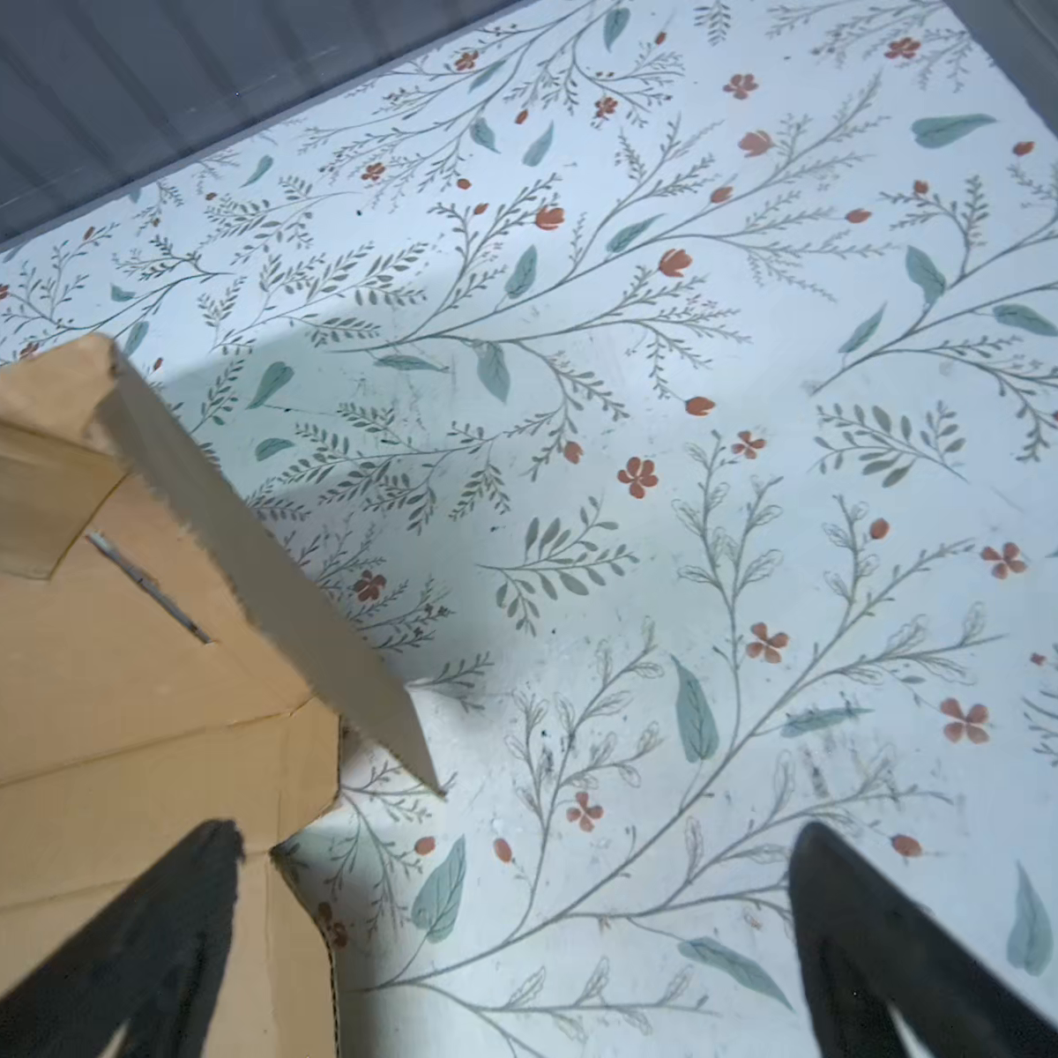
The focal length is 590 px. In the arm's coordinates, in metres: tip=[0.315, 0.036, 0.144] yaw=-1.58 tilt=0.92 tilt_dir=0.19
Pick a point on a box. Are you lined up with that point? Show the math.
Box: pixel (24, 659)
Spot straight below the gripper: (604, 826)
Error right in the image ≈ -0.212 m
Error up in the image ≈ 0.057 m
Image right, in the arm's axes = (cos(yaw), sin(yaw)) = (cos(-1.58), sin(-1.58)) = (-0.009, -1.000)
Image up, in the arm's axes = (-sin(yaw), cos(yaw)) = (1.000, -0.009)
Move = error right × image right + error up × image up = -0.212 × (-0.009, -1.000) + 0.057 × (1.000, -0.009) = (0.059, 0.211) m
Target = tip + move = (0.315, 0.036) + (0.059, 0.211) = (0.374, 0.247) m
Distance to move = √(0.059² + 0.211²) = 0.219 m
Lined up (within 0.02 m)? 0.219 ≥ 0.02, so no
